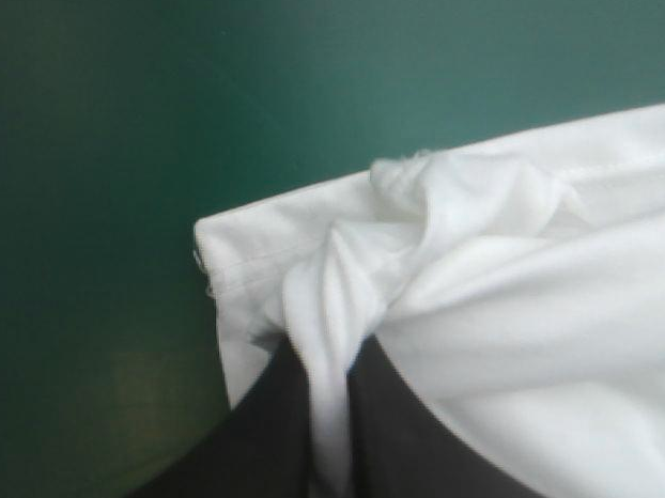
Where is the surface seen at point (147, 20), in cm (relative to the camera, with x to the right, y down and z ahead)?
(-6.1, -7.5, 17.1)

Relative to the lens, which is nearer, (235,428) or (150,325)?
(235,428)

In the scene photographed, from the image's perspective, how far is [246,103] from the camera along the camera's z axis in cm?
16.9

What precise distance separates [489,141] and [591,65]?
0.039 metres

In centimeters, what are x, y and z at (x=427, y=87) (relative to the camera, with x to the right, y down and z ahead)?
(3.0, -5.2, 16.7)

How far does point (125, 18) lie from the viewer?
0.561ft

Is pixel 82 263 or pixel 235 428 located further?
pixel 82 263

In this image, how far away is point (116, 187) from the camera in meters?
0.171

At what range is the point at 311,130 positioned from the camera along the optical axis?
0.553 feet

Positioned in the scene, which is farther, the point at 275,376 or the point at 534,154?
the point at 534,154

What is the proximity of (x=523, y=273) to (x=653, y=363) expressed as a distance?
0.044m

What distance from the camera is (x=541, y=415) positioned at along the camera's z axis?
152 millimetres

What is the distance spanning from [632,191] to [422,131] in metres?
0.065

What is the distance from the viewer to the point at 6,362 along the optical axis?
17.1 centimetres

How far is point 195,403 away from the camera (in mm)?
169

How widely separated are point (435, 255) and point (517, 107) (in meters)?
0.058

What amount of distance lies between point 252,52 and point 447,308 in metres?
0.101

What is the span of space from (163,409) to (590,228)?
0.143m

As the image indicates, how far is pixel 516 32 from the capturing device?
16.6 centimetres

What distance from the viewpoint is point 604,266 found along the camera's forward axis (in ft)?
0.499

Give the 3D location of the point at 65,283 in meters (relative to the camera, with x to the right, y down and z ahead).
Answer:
(-0.085, 0.011, 0.171)
